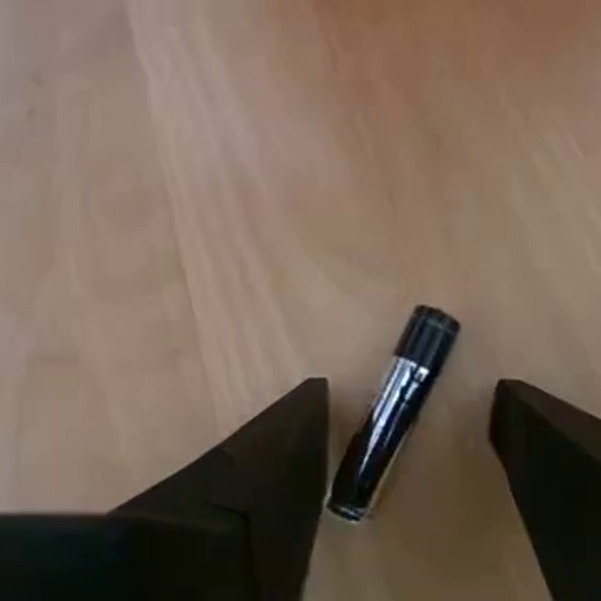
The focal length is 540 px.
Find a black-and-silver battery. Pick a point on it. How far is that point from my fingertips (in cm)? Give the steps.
Where the fingertips would meet: at (426, 400), depth: about 11.0 cm
Black-and-silver battery: at (389, 411), depth: about 10.0 cm
Forward = object depth - fingertip depth = 10.0 - 11.0 = -1.0 cm
Right of the fingertips: about -0.8 cm
Down from the fingertips: about 0.0 cm
Straight-line distance = sqrt(forward^2 + right^2 + down^2) = sqrt((-1.0)^2 + (-0.8)^2 + 0.0^2) = 1.3 cm
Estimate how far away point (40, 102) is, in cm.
12.9
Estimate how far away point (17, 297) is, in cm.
11.7
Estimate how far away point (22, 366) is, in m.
0.114
